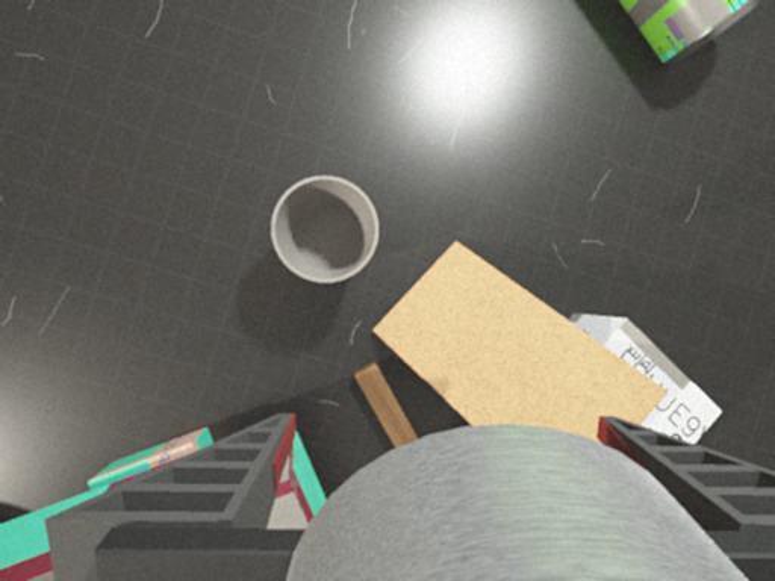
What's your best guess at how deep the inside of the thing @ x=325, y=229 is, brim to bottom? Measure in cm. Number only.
3.9

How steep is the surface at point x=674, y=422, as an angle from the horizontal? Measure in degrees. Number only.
0

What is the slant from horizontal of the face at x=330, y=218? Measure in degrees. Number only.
0

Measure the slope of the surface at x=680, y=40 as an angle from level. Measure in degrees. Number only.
76

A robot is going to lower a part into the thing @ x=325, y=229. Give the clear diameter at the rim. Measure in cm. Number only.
4.7

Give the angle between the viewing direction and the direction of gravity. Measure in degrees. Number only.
5

